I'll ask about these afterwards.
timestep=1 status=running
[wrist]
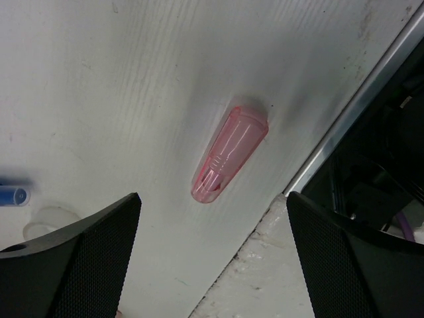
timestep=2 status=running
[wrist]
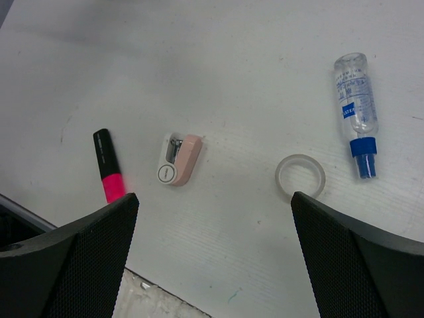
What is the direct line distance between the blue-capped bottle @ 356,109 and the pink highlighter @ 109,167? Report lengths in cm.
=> 29.8 cm.
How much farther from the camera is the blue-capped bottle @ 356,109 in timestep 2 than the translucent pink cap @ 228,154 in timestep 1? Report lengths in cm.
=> 7.7 cm.
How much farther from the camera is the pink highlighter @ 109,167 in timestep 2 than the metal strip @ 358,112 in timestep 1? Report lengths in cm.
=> 17.9 cm.
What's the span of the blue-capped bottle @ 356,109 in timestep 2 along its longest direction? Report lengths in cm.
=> 13.1 cm.
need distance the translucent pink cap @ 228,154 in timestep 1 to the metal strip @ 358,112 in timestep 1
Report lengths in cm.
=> 8.6 cm.
